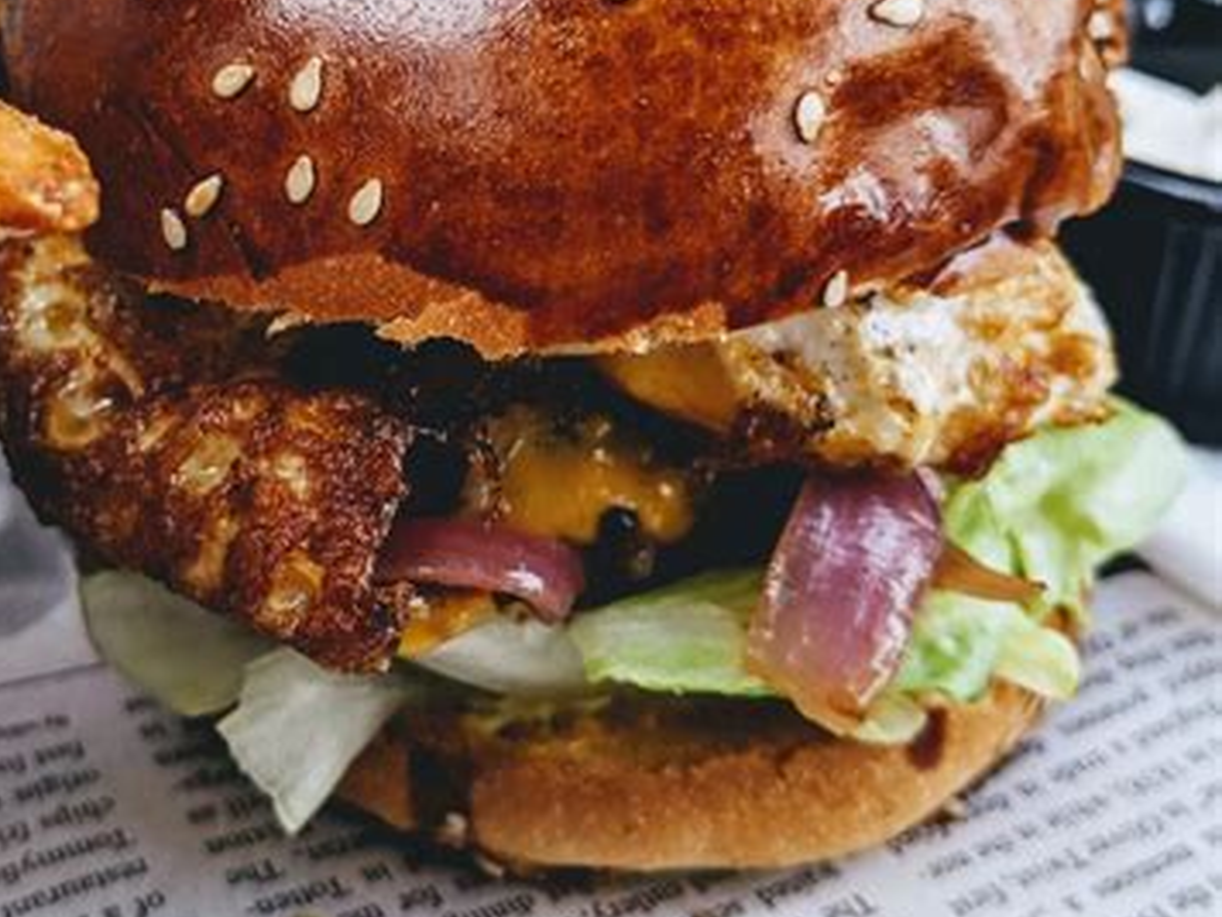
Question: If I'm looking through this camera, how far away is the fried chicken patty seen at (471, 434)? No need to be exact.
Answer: ~31 centimeters

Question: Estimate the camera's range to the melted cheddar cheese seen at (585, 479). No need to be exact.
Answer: ~31 centimeters

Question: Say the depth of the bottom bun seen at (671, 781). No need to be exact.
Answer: ~31 centimeters

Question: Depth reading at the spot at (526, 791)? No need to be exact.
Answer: ~31 centimeters

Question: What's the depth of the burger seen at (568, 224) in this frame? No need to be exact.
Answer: ~28 centimeters

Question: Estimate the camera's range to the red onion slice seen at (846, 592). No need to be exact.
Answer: ~30 centimeters

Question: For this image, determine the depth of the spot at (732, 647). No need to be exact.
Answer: ~30 centimeters

